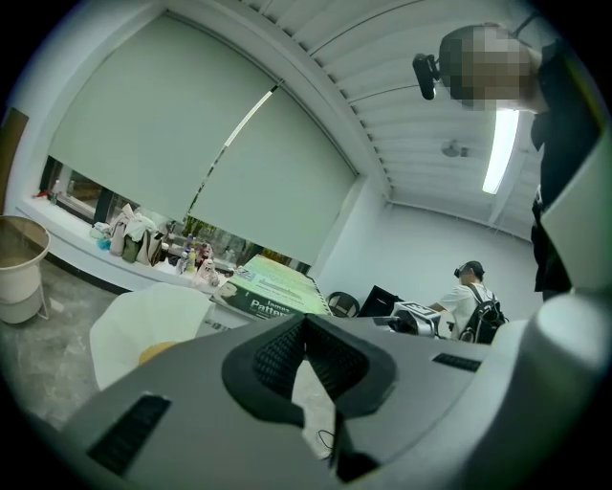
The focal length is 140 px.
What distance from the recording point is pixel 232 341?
2.45 inches

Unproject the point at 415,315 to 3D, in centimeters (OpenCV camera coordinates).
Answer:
(17.0, 11.2, 18.1)

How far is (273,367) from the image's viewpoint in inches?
2.58

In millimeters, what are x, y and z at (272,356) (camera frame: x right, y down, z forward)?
(-19, 62, 66)

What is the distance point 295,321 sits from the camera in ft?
0.308

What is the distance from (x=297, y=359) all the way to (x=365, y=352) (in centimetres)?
6.3

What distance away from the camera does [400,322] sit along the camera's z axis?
0.634ft

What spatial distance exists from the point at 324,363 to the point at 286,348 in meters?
0.027

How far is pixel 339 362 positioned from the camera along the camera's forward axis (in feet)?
0.217

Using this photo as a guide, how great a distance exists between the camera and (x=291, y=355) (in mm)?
83

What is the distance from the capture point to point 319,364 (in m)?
0.083

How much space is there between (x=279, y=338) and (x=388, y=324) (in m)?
0.191

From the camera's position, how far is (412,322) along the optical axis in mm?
176

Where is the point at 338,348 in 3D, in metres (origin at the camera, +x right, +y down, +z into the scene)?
(0.017, 0.058, 0.069)

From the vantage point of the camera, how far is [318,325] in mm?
88

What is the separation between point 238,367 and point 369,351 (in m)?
0.058
